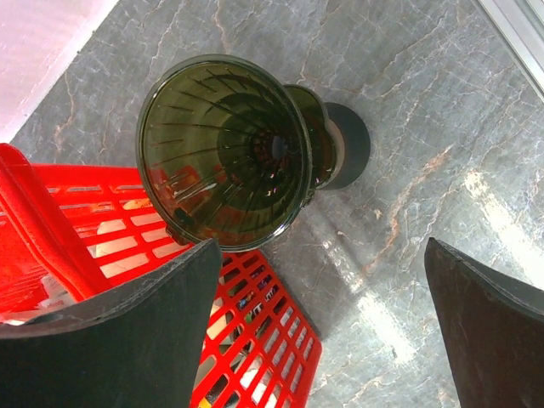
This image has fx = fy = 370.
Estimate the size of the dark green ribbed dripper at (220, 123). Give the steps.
True span ~ 10.4 cm
Endpoints: (214, 55), (233, 250)
Span in pixels = sqrt((233 - 214)**2 + (250 - 55)**2) = 196 px
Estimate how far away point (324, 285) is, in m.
0.425
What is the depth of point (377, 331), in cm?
41.6
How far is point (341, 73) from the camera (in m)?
0.374
